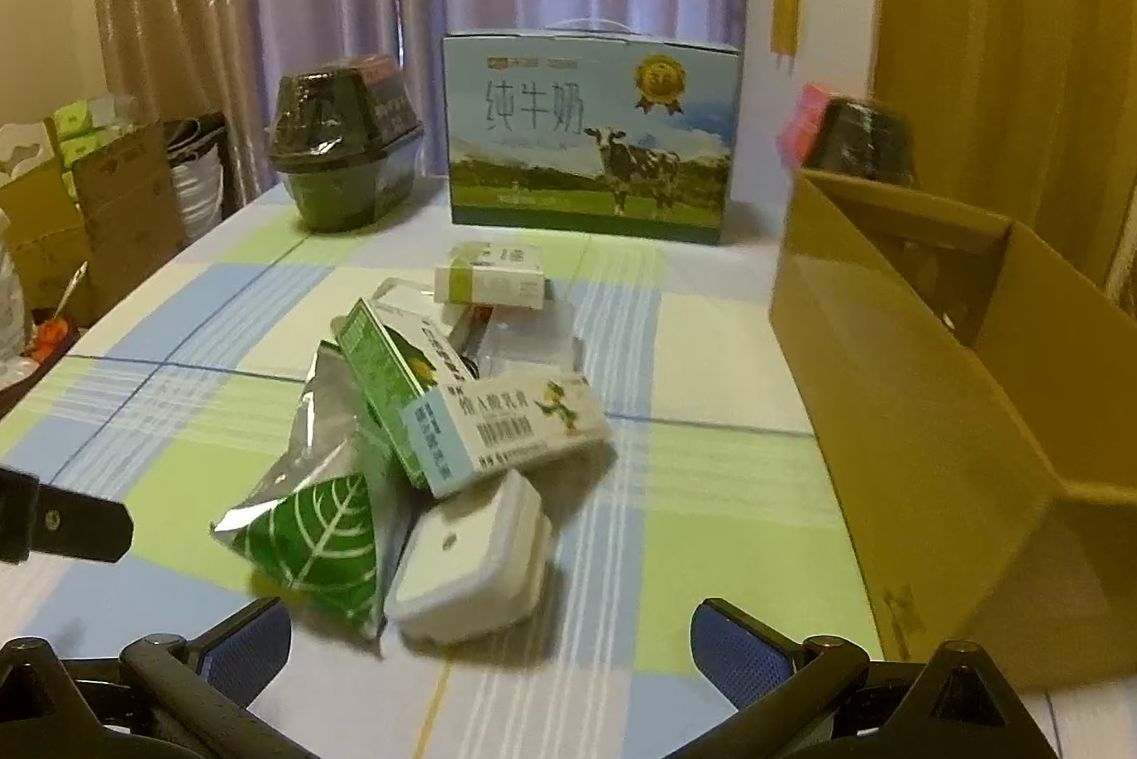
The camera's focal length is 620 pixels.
The small white-green carton @ (475, 429) vs the cardboard box @ (595, 133): smaller in real life is the small white-green carton.
Along the camera's depth axis, the cardboard box @ (595, 133) relative to the small white-green carton @ (475, 429) is farther.
The answer for where the small white-green carton @ (475, 429) is vertically in the image relative to the cardboard box @ (595, 133) is down.
